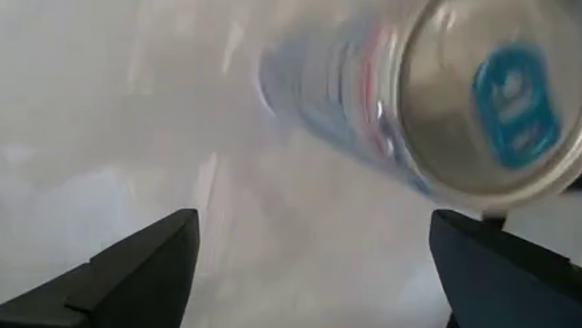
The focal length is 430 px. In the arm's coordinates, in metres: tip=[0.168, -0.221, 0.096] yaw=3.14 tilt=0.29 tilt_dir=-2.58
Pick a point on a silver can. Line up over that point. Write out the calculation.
Silver can: pixel (476, 82)
Going straight down, the gripper lands at: (251, 155)
Gap right in the picture ~ 0.017 m
Gap up in the picture ~ 0.038 m
Picture right, in the arm's axes = (cos(yaw), sin(yaw)) = (cos(3.14), sin(3.14)) = (-1.000, 0.002)
Picture up, in the arm's axes = (-sin(yaw), cos(yaw)) = (-0.002, -1.000)
Move = gap right * picture right + gap up * picture up = 0.017 * (-1.000, 0.002) + 0.038 * (-0.002, -1.000) = (-0.017, -0.038) m
Goal = tip + move = (0.168, -0.221) + (-0.017, -0.038) = (0.151, -0.259) m
Length of the move = sqrt((-0.017)**2 + (-0.038)**2) = 0.042 m
Already lined up (within 0.02 m)? 0.042 >= 0.02, so no
